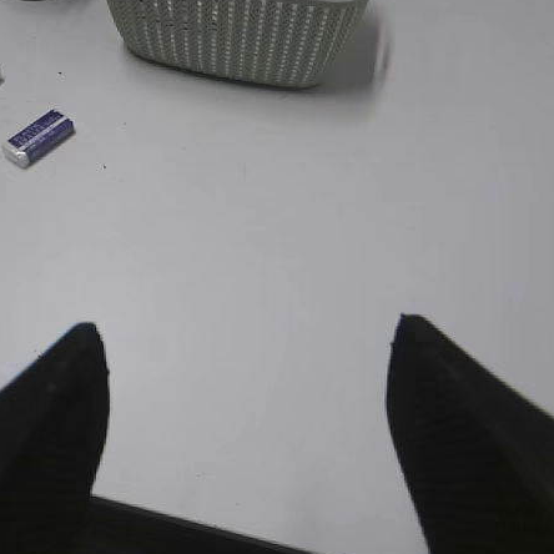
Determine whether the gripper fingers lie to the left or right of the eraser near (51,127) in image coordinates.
right
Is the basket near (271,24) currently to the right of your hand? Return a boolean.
true
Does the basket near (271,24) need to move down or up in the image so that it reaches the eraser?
down
